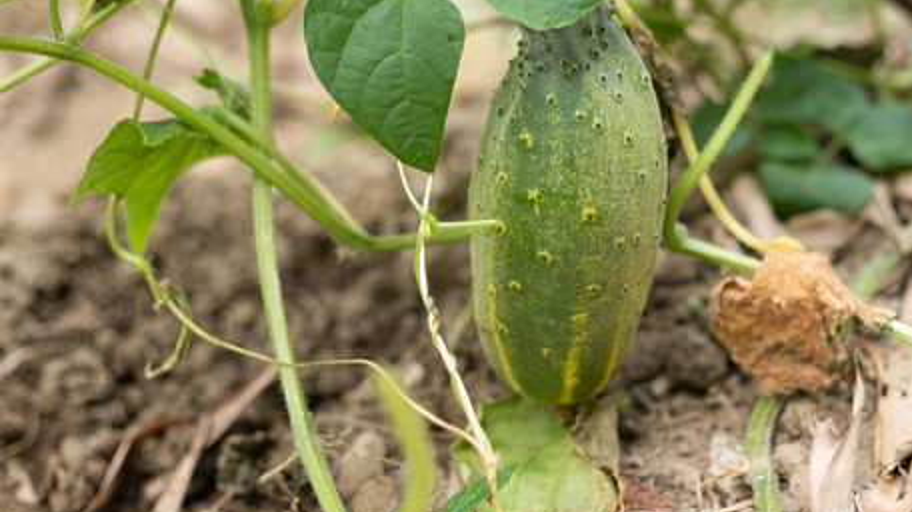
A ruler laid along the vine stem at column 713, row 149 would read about 4 inches.
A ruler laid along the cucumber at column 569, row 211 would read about 6 inches.
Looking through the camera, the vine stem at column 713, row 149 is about 25 inches away.
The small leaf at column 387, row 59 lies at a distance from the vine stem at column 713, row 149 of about 6 inches.
